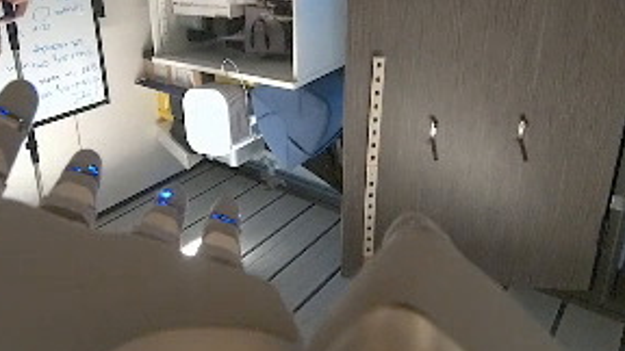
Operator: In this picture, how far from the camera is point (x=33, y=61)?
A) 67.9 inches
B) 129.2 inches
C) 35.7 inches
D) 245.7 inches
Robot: A)
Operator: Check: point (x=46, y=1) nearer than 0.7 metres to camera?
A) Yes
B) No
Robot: B)
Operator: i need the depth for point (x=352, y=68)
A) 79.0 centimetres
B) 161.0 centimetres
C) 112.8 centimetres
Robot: B)
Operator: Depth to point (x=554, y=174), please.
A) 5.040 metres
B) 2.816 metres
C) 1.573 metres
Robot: C)
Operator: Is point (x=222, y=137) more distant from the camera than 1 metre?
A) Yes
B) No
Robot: A)
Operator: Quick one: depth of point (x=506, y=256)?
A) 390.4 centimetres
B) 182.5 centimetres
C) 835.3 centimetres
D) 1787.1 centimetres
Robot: B)
